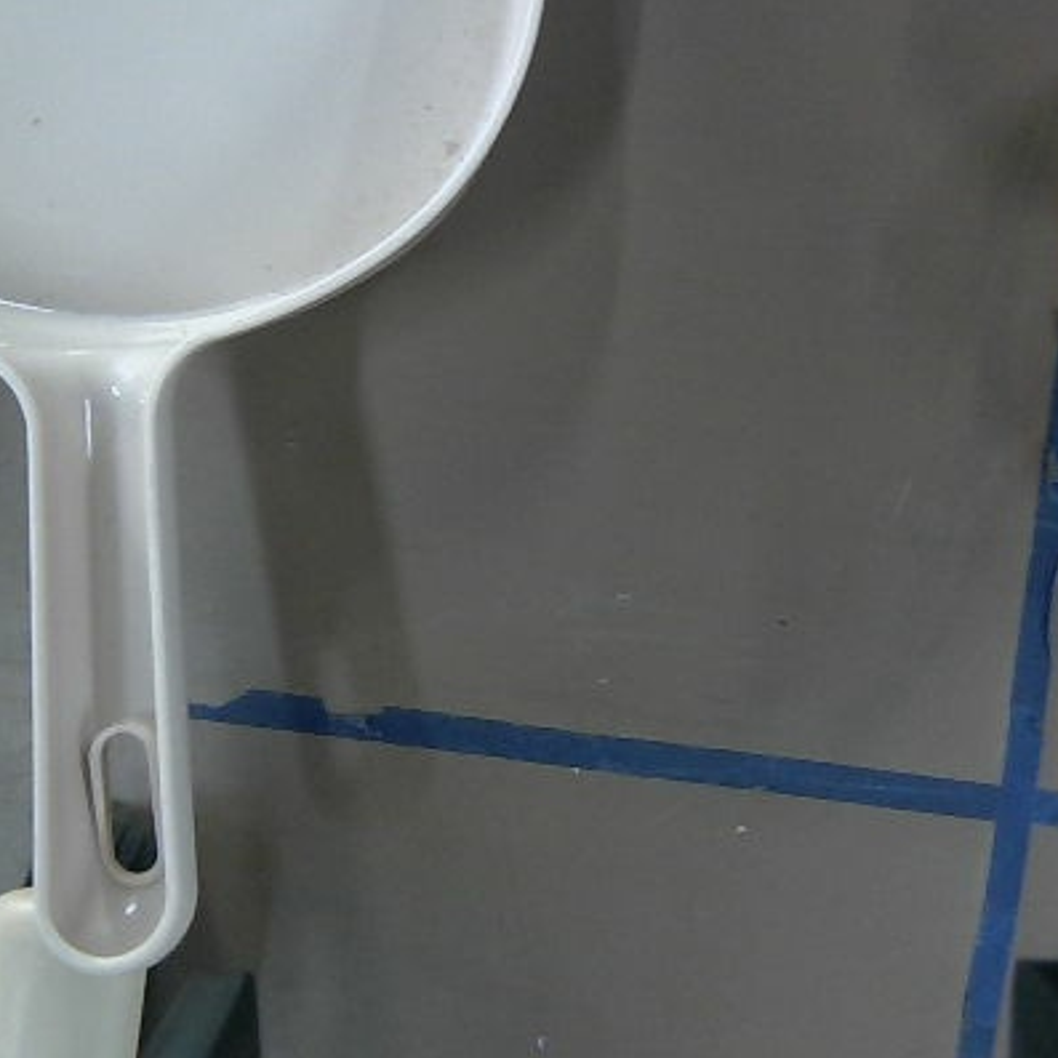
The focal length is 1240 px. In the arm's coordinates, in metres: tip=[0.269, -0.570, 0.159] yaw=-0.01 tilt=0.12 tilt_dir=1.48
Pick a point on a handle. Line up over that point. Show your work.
Handle: at (110, 715)
Where the gripper would land: (574, 765)
Offset right in the image ≈ -0.100 m
Offset up in the image ≈ 0.026 m
Image right, in the arm's axes = (cos(yaw), sin(yaw)) = (cos(-0.01), sin(-0.01)) = (1.000, -0.010)
Image up, in the arm's axes = (-sin(yaw), cos(yaw)) = (0.010, 1.000)
Move = offset right × image right + offset up × image up = -0.100 × (1.000, -0.010) + 0.026 × (0.010, 1.000) = (-0.100, 0.027) m
Goal = tip + move = (0.269, -0.570) + (-0.100, 0.027) = (0.169, -0.543) m
Length of the move = √((-0.100)² + 0.027²) = 0.104 m
Lined up before the move (within 0.02 m)? 0.104 ≥ 0.02, so no
